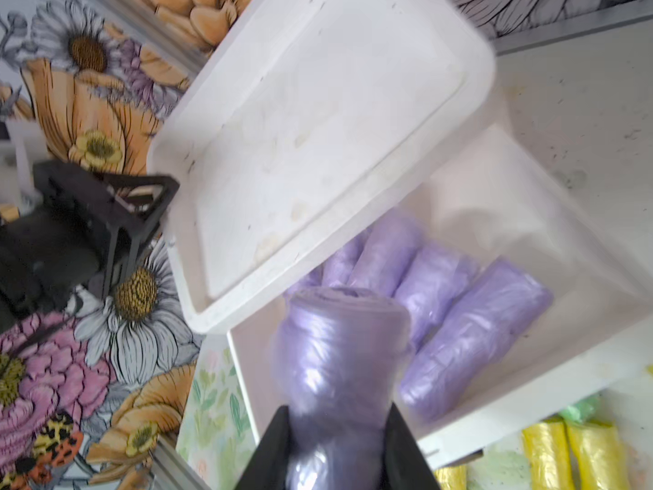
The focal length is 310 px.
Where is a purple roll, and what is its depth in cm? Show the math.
Location: (504, 299)
Endpoints: (409, 406), (528, 274)
Apparent size = √((528 − 409)² + (406 − 274)²) = 178 px
Real size ≈ 10.5 cm
Distance = focal length × real size / apparent size = 310 × 10.5 / 178 = 18.3 cm
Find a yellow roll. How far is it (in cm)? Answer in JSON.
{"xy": [544, 438], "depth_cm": 27.5}
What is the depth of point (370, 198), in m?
0.179
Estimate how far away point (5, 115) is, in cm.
43.9
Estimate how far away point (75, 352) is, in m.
0.527
